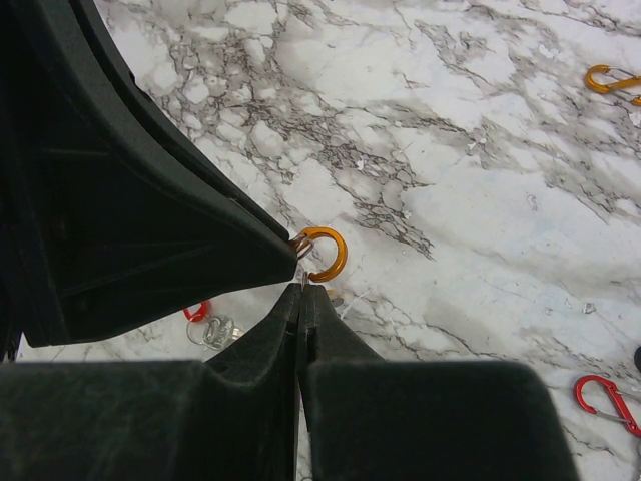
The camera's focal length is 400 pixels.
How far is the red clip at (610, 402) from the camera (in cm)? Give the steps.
Actual size ≈ 1.8 cm
Edges: (604, 417), (617, 389)
Size in pixels = √((617 − 604)² + (417 − 389)²) = 31 px
Depth = focal length × actual size ÷ size in pixels = 400 × 1.8 ÷ 31 = 23.2 cm
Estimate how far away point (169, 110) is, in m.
0.361
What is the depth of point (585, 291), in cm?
25.4
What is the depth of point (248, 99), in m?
0.351
